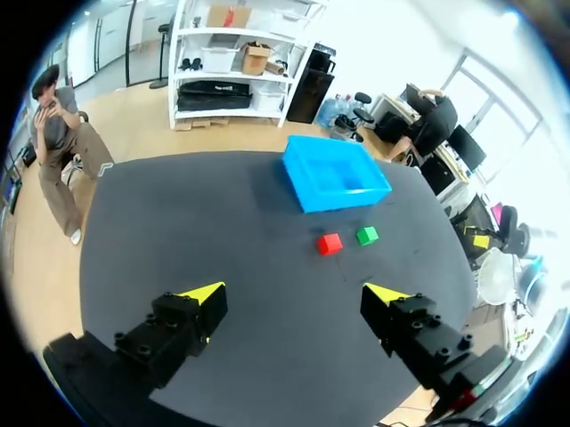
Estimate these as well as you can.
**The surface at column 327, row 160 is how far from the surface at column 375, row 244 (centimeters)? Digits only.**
25.0

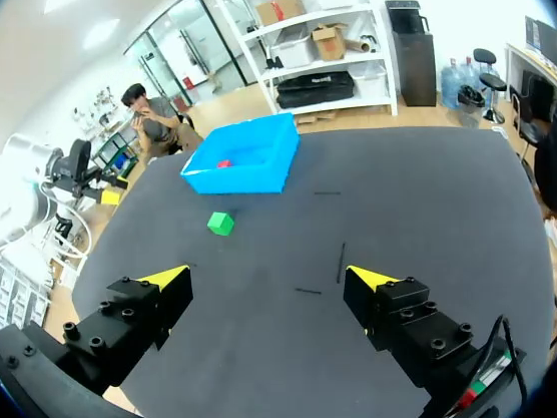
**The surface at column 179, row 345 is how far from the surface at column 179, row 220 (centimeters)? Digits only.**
28.2

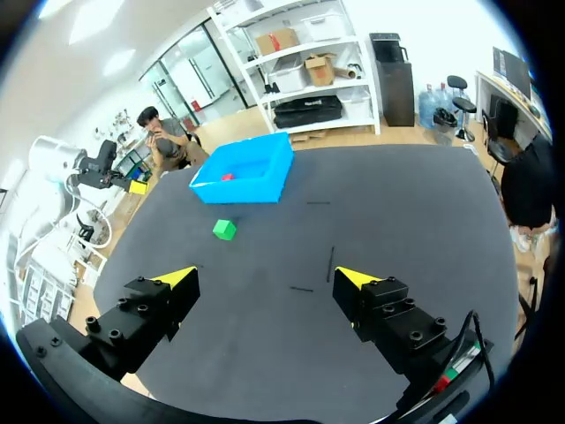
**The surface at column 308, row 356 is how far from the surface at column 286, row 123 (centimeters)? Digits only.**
194.6

